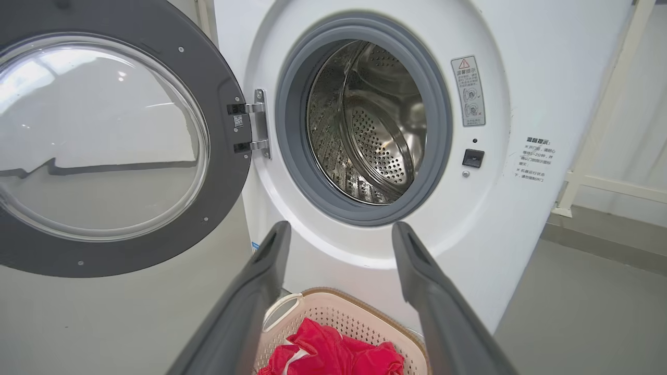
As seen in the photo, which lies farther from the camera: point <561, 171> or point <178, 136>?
point <178, 136>

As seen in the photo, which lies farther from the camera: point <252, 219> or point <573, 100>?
point <252, 219>

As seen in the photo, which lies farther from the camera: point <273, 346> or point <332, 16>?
point <273, 346>

